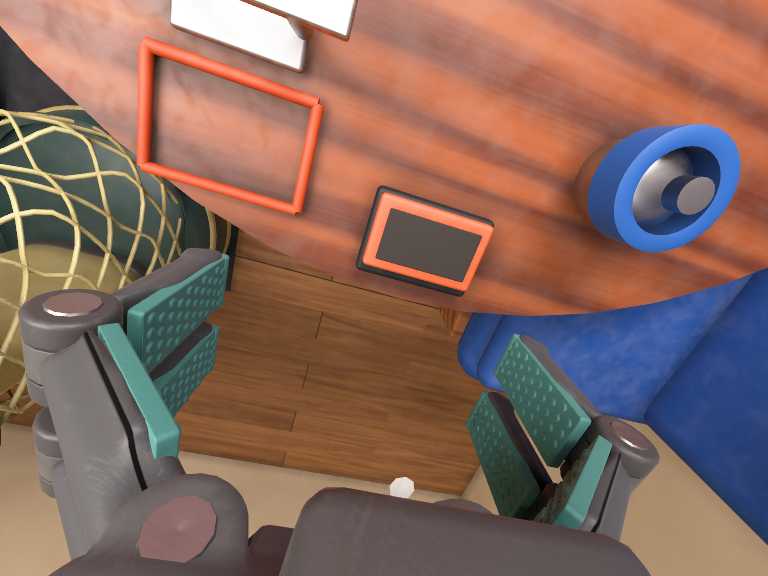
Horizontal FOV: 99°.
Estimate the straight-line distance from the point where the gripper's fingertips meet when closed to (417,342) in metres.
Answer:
1.227

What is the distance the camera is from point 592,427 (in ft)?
0.302

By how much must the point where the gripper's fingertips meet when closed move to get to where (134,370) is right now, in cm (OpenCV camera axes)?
(-3.7, -1.0, -7.4)

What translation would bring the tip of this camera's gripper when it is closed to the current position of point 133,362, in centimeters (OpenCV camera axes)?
(-3.8, -1.1, -7.2)

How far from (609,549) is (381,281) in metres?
0.388

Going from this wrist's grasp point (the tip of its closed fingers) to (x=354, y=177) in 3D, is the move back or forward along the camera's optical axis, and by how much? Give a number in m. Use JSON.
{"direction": "forward", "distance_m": 0.229}

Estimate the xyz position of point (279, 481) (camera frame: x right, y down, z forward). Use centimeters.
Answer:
(-48.7, 90.2, 152.2)

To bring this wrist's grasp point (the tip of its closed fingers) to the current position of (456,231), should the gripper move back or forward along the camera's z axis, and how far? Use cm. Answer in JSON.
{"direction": "forward", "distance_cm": 21.9}

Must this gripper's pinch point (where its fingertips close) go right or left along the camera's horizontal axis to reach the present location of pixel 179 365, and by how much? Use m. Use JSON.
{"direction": "left", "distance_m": 0.056}

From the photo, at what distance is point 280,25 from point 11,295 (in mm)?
772

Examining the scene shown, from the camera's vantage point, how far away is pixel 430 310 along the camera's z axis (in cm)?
127.8

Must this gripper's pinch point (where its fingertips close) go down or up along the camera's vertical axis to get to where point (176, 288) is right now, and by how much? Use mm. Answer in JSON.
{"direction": "up", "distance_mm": 25}

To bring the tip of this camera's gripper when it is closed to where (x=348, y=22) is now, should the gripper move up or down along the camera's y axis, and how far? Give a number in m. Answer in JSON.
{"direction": "up", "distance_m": 0.177}

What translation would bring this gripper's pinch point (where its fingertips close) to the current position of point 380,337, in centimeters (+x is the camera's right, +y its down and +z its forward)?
(-0.5, 17.4, 118.3)

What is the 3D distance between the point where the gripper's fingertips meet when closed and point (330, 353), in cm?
124.4

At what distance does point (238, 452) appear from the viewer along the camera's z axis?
153.3 centimetres

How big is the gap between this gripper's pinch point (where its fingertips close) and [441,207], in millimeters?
264

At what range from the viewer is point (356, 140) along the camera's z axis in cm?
34.8

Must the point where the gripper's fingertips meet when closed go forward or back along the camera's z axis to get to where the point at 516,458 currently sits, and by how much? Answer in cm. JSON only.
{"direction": "back", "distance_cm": 2.1}

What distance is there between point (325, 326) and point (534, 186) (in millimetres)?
1028
